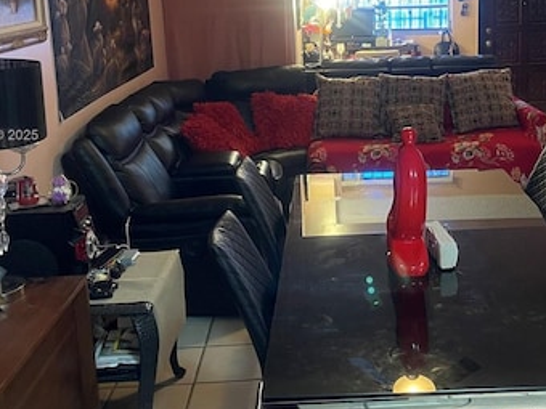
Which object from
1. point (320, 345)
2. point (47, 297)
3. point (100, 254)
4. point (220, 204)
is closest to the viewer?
point (320, 345)

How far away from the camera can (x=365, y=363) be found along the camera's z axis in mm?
1706

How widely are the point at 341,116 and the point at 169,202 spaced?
1.88 meters

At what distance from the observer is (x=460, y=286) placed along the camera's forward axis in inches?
81.1

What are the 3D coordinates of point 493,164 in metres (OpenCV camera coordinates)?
(1.43, -0.26, 4.70)

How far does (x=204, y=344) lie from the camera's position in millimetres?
3486

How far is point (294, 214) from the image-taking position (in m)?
2.81

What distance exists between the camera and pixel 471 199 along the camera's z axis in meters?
2.90

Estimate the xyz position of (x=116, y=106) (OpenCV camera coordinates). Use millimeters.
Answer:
(-847, -538, 4123)

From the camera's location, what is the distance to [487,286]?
80.7 inches

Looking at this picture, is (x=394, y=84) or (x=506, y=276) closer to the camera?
(x=506, y=276)

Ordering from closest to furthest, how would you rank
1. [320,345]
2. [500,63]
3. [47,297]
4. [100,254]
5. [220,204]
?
[320,345] < [47,297] < [100,254] < [220,204] < [500,63]

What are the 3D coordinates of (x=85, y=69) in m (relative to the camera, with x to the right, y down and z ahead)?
(-0.96, -0.70, 3.89)

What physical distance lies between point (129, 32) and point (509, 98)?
2593 millimetres

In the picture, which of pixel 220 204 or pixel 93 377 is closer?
pixel 93 377

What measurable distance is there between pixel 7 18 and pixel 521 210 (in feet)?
6.95

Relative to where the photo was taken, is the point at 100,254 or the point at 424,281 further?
the point at 100,254

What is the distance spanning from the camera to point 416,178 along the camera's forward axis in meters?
2.13

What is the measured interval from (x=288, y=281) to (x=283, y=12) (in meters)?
3.96

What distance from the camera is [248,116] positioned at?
5297 mm

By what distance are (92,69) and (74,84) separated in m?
0.30

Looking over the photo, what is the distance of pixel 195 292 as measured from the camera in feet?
12.0

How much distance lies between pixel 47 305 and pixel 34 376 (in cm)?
24
